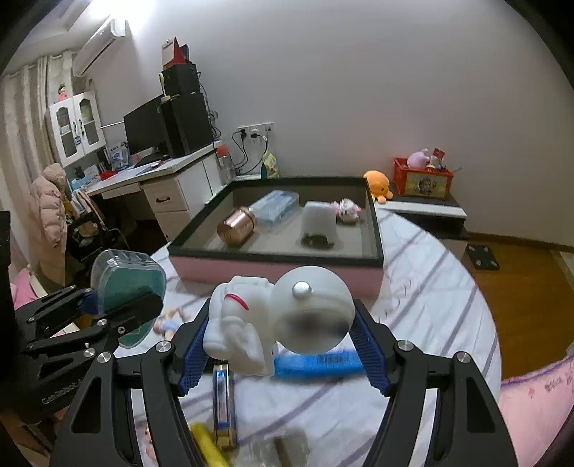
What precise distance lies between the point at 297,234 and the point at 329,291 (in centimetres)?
27.2

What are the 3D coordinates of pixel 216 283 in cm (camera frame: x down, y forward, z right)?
(5.2, 29.2, -8.9)

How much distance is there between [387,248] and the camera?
0.30m

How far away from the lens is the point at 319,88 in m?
1.01

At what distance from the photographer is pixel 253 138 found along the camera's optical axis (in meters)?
1.29

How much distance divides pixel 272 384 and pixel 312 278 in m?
0.14

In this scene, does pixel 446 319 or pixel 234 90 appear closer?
pixel 446 319

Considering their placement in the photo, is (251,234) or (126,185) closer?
(251,234)

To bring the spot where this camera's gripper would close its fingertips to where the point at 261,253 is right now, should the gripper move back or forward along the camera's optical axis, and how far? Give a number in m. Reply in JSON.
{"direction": "forward", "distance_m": 0.112}

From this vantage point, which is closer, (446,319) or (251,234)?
(446,319)

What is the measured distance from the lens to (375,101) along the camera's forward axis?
96.7 centimetres

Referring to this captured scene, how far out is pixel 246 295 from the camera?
0.09 m

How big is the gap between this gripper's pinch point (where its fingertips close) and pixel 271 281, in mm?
132

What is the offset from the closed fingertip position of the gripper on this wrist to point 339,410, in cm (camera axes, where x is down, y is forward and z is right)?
(10.4, 1.7, 4.8)

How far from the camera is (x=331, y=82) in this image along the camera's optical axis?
968 mm

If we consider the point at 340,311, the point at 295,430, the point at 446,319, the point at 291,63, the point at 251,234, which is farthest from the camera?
the point at 291,63

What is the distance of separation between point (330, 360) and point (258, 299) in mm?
128

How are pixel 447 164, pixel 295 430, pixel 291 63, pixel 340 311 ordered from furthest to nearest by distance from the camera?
pixel 447 164 > pixel 291 63 > pixel 295 430 > pixel 340 311

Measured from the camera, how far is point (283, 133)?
4.053 ft

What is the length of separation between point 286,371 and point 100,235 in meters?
1.84

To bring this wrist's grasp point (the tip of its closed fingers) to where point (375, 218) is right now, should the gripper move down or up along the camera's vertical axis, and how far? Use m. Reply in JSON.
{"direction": "up", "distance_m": 0.074}

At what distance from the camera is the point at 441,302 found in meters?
0.21

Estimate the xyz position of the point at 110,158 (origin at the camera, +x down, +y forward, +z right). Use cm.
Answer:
(-89.6, 163.7, -176.7)

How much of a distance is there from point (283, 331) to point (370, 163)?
1349 millimetres

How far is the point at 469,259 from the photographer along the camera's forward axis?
42.83 inches

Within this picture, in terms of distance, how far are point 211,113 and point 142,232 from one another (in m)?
1.48

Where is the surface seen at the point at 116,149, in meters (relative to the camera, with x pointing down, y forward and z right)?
(-0.939, 1.564, -1.615)
